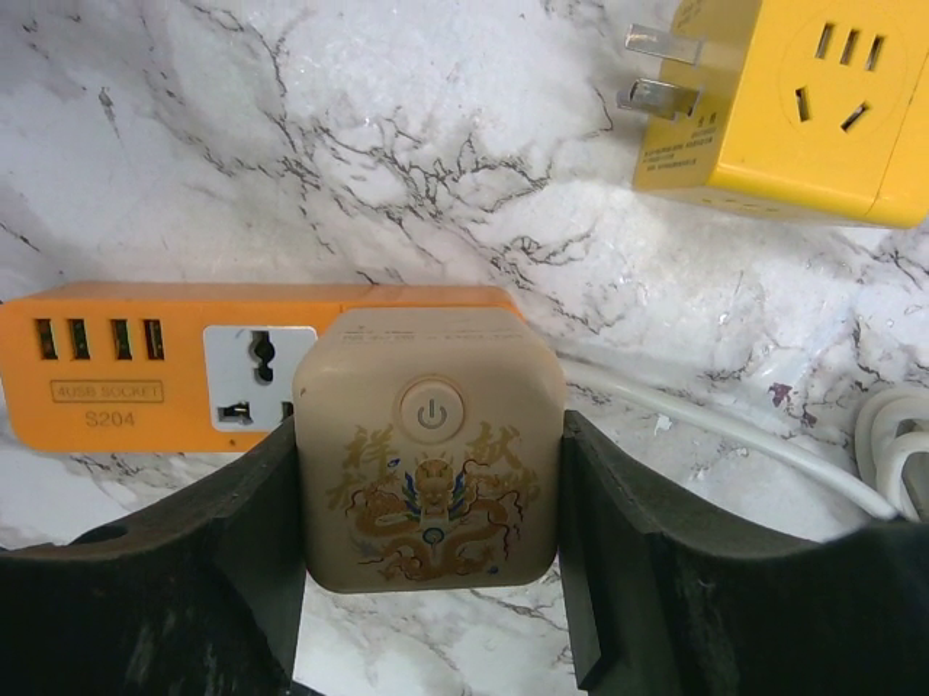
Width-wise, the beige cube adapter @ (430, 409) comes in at 53mm.
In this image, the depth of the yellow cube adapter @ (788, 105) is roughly 133mm.
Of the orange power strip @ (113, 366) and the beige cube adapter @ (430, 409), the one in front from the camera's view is the beige cube adapter.
